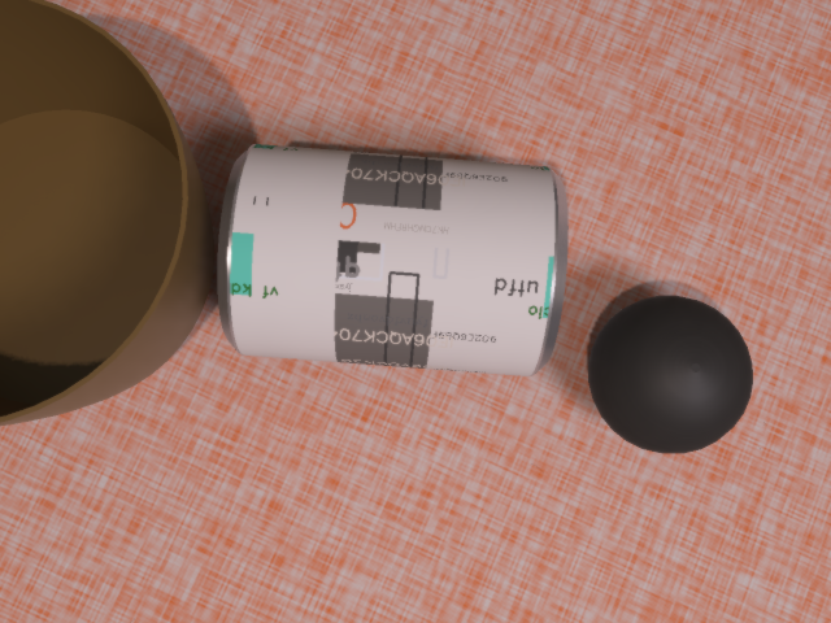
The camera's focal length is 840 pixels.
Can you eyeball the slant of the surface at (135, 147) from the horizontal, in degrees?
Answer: 0 degrees
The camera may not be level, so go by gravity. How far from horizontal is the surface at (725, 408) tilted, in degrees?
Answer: 38 degrees
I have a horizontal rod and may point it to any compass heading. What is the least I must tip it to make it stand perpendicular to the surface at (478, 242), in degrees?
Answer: 90 degrees
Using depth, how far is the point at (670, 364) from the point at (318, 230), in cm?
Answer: 12.2 cm
